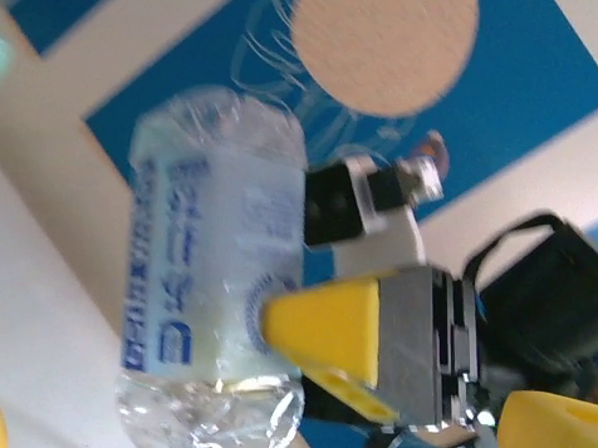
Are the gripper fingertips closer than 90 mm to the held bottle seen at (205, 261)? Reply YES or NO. YES
